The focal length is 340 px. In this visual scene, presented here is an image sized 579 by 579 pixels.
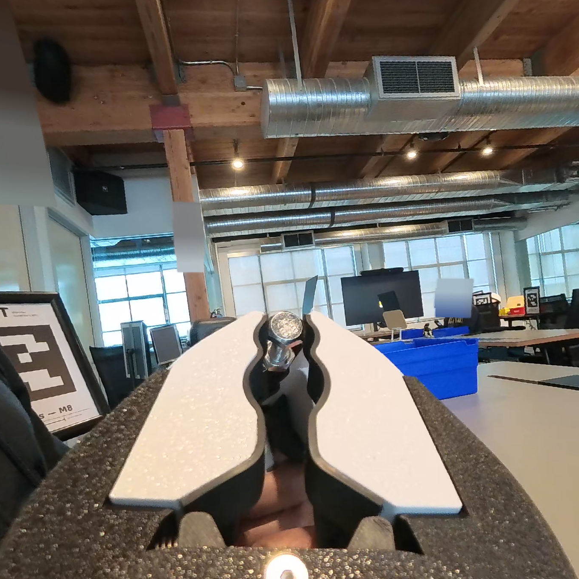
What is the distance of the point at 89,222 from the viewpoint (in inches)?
166.45

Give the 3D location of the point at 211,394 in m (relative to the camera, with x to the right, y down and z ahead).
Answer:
(-0.019, 0.026, 0.081)

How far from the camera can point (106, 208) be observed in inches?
168.47

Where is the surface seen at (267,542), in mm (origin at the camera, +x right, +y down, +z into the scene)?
(-12, 145, 176)

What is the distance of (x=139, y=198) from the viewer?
455.3 cm

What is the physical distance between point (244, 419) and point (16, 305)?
78.6 cm

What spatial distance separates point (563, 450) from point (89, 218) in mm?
4849

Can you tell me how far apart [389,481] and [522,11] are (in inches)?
179.84

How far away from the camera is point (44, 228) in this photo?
10.151 ft

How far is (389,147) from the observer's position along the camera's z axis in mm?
4962

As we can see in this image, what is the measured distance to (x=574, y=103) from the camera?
3368mm

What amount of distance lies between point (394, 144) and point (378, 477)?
17.614ft

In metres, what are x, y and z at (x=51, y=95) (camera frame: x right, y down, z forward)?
(-1.923, -1.512, 2.999)

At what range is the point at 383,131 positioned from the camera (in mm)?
3274

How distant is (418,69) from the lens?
2.908 m

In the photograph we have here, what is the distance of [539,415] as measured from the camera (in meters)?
0.462

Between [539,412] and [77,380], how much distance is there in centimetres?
81.0
